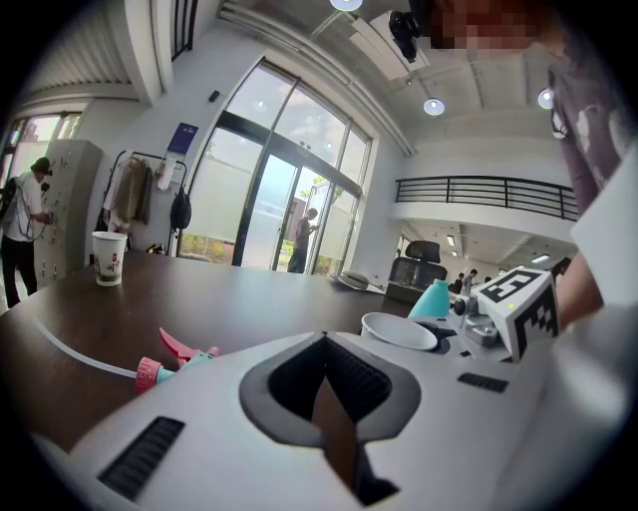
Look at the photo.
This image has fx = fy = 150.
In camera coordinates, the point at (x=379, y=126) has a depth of 125 inches.
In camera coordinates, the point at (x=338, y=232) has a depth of 141 inches.
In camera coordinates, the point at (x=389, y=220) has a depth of 164 inches.
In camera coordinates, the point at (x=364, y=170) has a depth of 142 inches.
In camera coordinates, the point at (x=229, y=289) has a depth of 13 inches.
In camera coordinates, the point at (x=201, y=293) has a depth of 10 inches.
